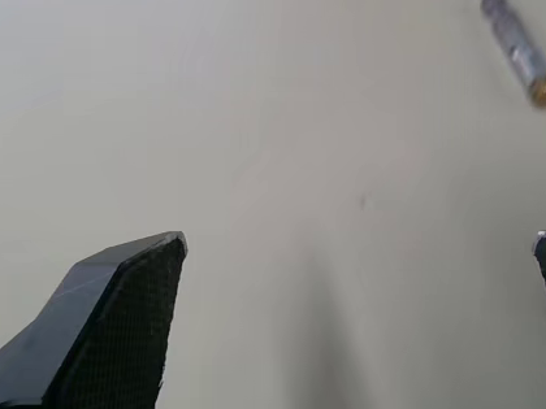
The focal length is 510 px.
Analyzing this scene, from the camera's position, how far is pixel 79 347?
6.2 cm

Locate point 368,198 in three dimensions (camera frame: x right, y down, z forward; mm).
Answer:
(35, -3, 183)

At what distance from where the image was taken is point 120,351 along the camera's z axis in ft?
0.23

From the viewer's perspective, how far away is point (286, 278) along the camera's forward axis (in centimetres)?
17.0

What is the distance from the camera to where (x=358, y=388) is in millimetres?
147

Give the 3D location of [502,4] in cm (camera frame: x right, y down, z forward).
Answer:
(10.5, -9.2, 22.4)

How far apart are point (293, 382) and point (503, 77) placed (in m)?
0.15

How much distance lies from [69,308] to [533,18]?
0.23 metres

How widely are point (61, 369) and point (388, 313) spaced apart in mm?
117

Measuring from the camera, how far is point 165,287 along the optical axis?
3.67 inches

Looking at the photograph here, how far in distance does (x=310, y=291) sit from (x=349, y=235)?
25 millimetres

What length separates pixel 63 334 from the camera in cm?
6.3

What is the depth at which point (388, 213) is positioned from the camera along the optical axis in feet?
0.58

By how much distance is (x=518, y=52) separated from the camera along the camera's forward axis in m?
0.21

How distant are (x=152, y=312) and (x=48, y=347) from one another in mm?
24

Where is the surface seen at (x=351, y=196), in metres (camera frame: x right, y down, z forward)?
(0.029, -0.003, 0.185)

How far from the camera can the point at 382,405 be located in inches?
5.63

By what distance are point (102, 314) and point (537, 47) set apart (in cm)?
21.7
